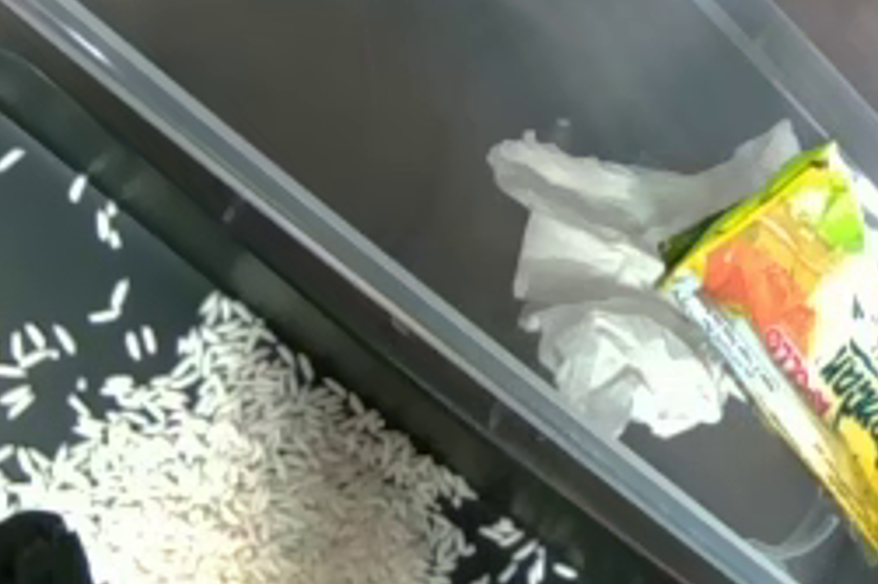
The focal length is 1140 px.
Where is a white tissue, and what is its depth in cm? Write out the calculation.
Pixel: (634, 375)
Opposite edges: (646, 170), (660, 435)
Apparent span = sqrt((660 - 646)^2 + (435 - 170)^2) = 265 px
Physical span ≈ 6.5 cm
Depth = focal length * physical span / apparent span = 1140 * 6.5 / 265 = 28.0 cm
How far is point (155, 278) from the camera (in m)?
0.253
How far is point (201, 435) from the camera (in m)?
0.258
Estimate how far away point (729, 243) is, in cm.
25.9
